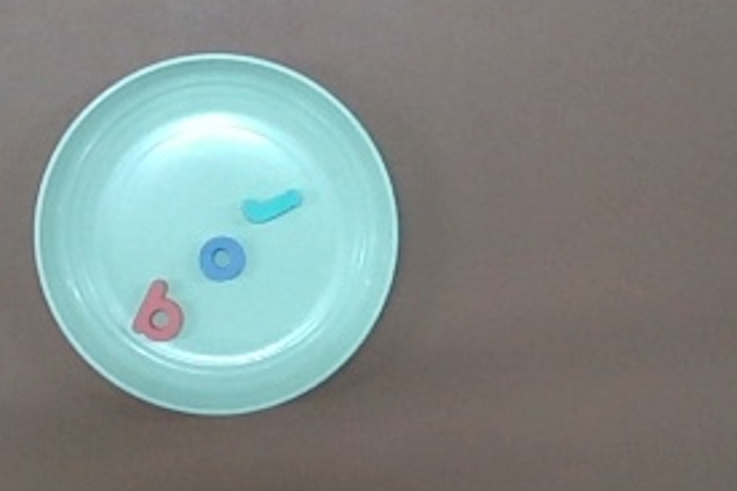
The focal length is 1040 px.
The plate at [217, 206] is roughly 0.196 m across.
